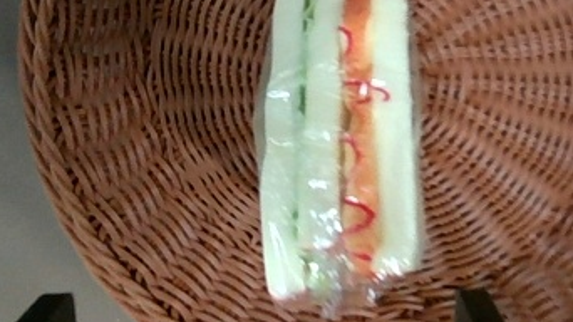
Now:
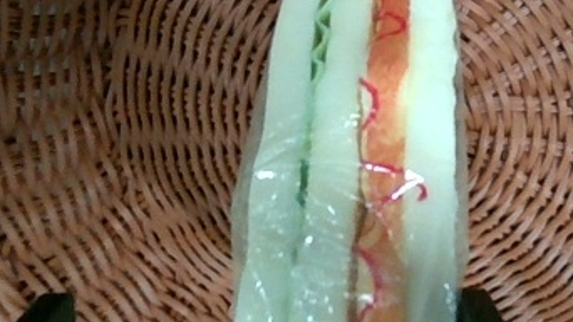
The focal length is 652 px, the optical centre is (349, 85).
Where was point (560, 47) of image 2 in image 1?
[492, 7]
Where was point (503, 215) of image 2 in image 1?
[461, 143]
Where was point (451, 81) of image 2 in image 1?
[403, 23]
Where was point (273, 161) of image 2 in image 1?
[280, 83]
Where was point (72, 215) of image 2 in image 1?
[126, 167]
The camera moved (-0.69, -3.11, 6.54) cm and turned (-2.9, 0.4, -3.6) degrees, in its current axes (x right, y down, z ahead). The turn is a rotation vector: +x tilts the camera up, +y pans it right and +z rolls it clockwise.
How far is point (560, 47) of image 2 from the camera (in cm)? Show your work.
Match in image 1: (492, 7)
Lens distortion: small
Corrected for the turn = (492, 7) rotated by (2.9, -0.4, 3.6) degrees = (494, -17)
Shift in x = 494 - 560 = -66 px
Pixels from centre = 494 - 349 = 145 px
Depth = (focal length * move right - pixels from centre * move ahead) / shift = (652 * (-0.69) - 145 * 6.54) / (-66) = (-449.88 - 948.3) / (-66) = -1398.18 / (-66) = 21.2 cm
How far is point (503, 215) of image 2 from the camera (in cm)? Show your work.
Match in image 1: (461, 143)
Lens distortion: small
Corrected for the turn = (461, 143) rotated by (2.9, -0.4, 3.6) degrees = (453, 117)
Shift in y = 117 - 215 = -98 px
Pixels from centre = 117 - 85 = 32 px
Depth = (focal length * move down - pixels from centre * move ahead) / shift = (652 * (-3.11) - 32 * 6.54) / (-98) = (-2027.72 - 209.28) / (-98) = -2237 / (-98) = 22.8 cm
